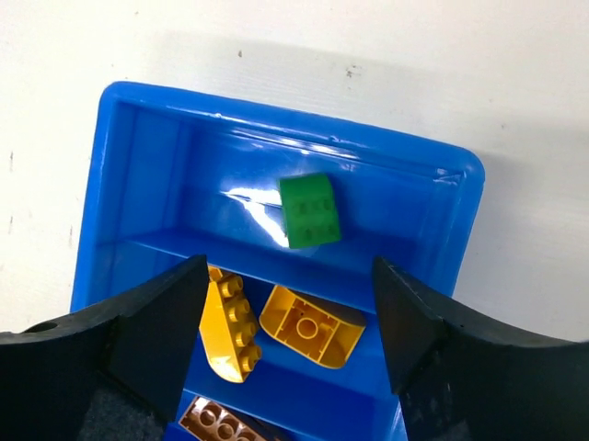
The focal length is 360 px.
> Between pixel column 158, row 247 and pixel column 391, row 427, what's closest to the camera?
pixel column 391, row 427
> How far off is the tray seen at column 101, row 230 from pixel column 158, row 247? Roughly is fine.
3 cm
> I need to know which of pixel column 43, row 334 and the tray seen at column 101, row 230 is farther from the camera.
the tray seen at column 101, row 230
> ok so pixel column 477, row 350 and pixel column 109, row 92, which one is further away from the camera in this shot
pixel column 109, row 92
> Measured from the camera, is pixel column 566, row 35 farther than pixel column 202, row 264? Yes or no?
yes
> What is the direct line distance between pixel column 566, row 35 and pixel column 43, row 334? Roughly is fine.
29 cm
